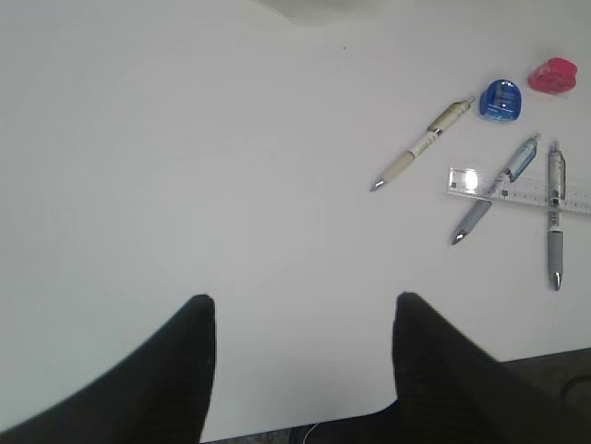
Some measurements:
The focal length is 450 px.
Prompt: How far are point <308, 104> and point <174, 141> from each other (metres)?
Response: Just about 0.14 metres.

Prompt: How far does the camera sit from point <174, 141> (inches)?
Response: Maybe 18 inches.

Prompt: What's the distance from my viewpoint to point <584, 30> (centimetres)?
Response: The camera is 50 centimetres from point <584, 30>.

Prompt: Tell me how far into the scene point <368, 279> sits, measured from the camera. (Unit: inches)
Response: Around 17 inches.

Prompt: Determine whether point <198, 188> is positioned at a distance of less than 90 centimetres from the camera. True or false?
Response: True

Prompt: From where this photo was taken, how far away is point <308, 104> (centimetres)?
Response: About 47 centimetres from the camera.

